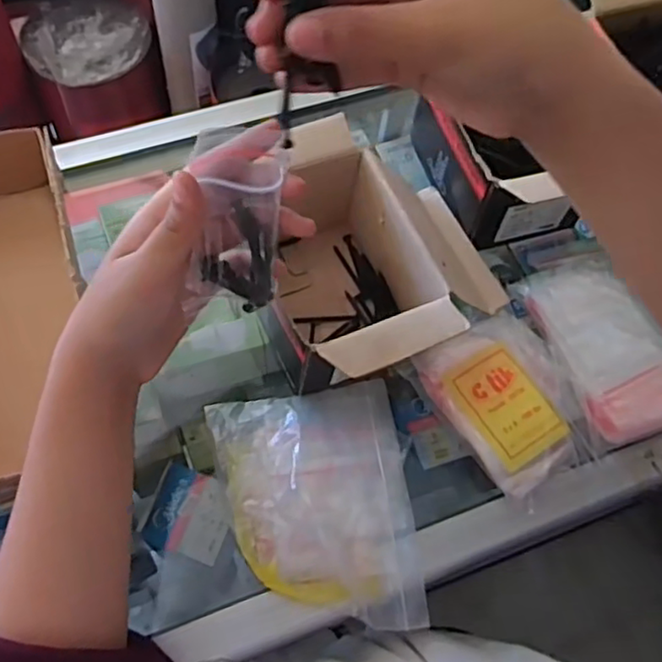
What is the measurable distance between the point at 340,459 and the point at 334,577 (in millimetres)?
67

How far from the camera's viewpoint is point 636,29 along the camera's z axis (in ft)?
1.728

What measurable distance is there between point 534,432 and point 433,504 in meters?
0.164

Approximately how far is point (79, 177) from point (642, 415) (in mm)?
443

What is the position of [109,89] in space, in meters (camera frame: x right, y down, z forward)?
(-0.464, -0.505, 1.351)

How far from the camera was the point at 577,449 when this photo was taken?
414mm

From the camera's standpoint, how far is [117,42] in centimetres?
131.8

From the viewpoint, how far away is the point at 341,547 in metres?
0.359

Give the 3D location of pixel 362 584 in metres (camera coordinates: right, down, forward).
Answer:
(0.017, 0.141, 0.358)

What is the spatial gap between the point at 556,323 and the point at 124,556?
305 millimetres

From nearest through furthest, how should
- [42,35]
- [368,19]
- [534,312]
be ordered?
[368,19]
[534,312]
[42,35]

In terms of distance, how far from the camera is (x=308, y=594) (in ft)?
1.182

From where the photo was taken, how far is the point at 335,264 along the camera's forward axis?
46.9cm

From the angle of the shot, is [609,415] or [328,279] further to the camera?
[328,279]

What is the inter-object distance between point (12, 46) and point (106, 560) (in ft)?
4.217

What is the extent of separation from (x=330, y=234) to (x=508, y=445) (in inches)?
7.61

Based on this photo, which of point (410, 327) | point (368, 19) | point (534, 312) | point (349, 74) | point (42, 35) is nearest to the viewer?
point (368, 19)

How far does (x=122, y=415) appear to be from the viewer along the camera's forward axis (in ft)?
1.024

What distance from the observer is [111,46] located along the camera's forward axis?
1312 millimetres

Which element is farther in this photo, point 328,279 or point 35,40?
point 35,40

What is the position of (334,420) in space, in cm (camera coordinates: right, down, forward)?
(0.2, 5.6, 40.5)

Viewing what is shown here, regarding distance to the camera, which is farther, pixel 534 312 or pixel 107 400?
pixel 534 312

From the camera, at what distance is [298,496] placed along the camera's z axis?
37.1cm
